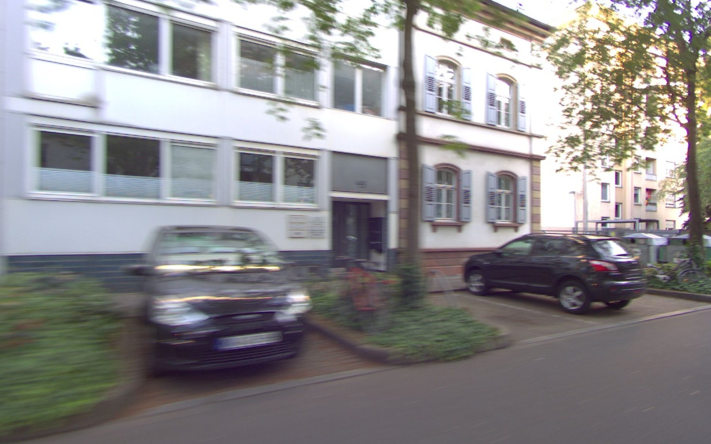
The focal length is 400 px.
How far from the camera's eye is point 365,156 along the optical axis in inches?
492

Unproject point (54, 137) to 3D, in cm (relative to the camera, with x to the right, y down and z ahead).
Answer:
(-840, -226, 1135)

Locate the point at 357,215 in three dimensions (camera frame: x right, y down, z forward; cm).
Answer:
(8, -21, 1345)

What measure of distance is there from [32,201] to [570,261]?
11.2 meters

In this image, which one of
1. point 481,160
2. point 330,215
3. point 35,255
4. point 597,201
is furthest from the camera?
point 597,201

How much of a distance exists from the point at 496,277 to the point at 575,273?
6.09 ft

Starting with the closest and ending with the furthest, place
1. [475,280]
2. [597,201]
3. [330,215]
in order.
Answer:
1. [475,280]
2. [330,215]
3. [597,201]

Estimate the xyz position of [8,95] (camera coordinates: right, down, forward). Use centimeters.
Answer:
(-700, -244, 823)

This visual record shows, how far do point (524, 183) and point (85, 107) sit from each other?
14.6 metres

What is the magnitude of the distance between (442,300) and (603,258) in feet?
11.0

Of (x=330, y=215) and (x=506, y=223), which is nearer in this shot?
(x=330, y=215)

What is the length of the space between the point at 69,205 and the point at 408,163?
7.46 metres

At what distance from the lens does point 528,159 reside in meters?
16.1

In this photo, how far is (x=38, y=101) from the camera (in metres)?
8.47

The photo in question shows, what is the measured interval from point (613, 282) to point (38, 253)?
11703 mm

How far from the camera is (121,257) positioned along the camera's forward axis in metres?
9.13

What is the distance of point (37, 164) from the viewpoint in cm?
851

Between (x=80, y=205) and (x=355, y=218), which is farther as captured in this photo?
(x=355, y=218)

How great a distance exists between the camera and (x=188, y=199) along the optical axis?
9.92 metres

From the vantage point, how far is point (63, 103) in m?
8.67

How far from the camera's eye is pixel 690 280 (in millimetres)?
10336

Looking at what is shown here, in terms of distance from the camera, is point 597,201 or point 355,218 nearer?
point 355,218

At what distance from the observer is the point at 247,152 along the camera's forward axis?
1318cm
